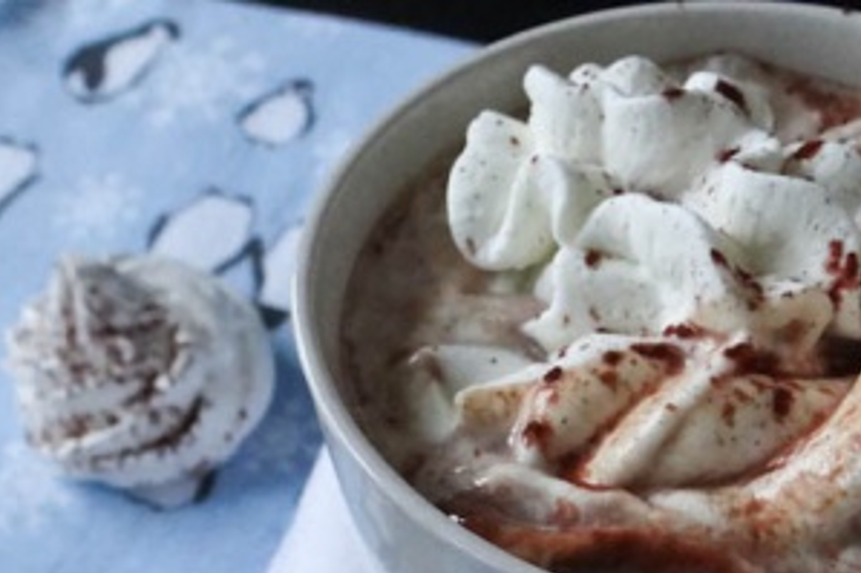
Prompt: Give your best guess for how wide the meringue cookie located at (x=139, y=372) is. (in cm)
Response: 3.8 cm

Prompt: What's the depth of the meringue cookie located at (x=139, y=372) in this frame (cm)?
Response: 39.7 cm

